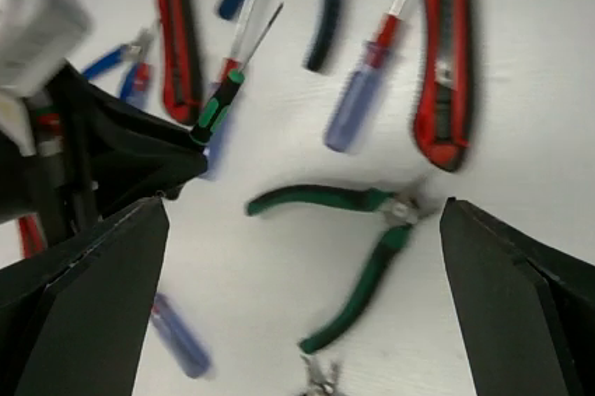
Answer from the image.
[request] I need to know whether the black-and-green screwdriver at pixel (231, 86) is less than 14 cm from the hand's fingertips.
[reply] no
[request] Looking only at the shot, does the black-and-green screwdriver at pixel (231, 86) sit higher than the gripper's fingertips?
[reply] Yes.
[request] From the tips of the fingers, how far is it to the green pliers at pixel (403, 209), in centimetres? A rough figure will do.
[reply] Straight-line range from the fingertips to the green pliers at pixel (403, 209): 23 cm.
